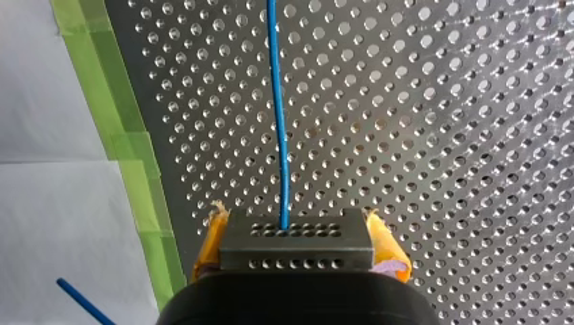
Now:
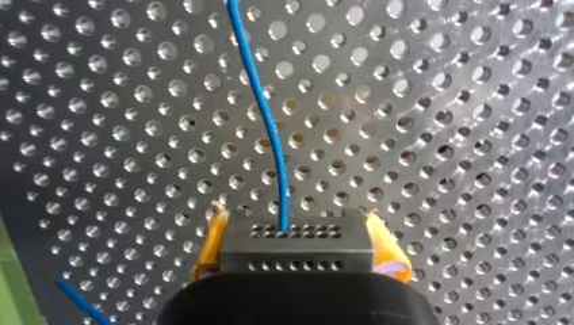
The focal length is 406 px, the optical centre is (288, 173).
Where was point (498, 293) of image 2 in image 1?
[522, 279]
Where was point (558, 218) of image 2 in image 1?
[566, 228]
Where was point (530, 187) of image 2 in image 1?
[544, 206]
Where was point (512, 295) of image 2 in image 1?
[532, 282]
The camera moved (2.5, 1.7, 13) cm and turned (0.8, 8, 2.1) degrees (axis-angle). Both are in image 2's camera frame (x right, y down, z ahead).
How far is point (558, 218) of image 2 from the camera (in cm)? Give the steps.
Same point in image 1: (566, 228)
Lens distortion: small
Corrected for the turn = (566, 228) rotated by (-0.8, -8, -2.1) degrees = (492, 221)
Parallax in x = 492 - 558 = -66 px
Pixels from centre = 492 - 288 = 204 px
Depth = (focal length · move right - pixels from centre · move ahead) / parallax = (406 · 2.5 - 204 · 13) / (-66) = (1015 - 2652) / (-66) = -1637 / (-66) = 24.8 cm
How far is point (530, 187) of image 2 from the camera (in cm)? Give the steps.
Same point in image 1: (544, 206)
Lens distortion: small
Corrected for the turn = (544, 206) rotated by (-0.8, -8, -2.1) degrees = (472, 201)
Parallax in x = 472 - 530 = -58 px
Pixels from centre = 472 - 288 = 184 px
Depth = (focal length · move right - pixels from centre · move ahead) / parallax = (406 · 2.5 - 184 · 13) / (-58) = (1015 - 2392) / (-58) = -1377 / (-58) = 23.7 cm
